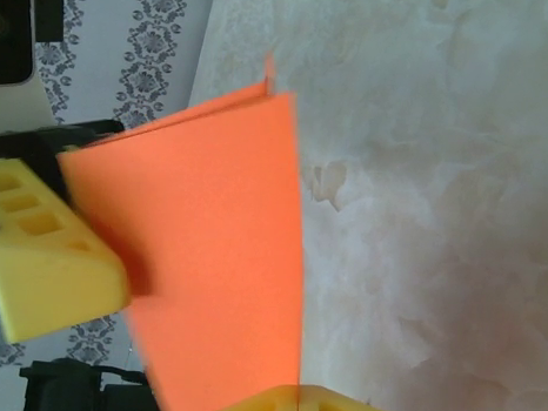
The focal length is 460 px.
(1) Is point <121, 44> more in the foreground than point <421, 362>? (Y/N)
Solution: N
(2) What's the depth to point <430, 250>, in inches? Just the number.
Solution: 7.1
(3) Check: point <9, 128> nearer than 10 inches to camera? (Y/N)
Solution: Y
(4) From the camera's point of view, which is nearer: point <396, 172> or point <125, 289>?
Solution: point <125, 289>
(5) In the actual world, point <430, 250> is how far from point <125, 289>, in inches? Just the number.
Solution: 4.7
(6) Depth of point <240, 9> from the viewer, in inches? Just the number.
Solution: 21.1
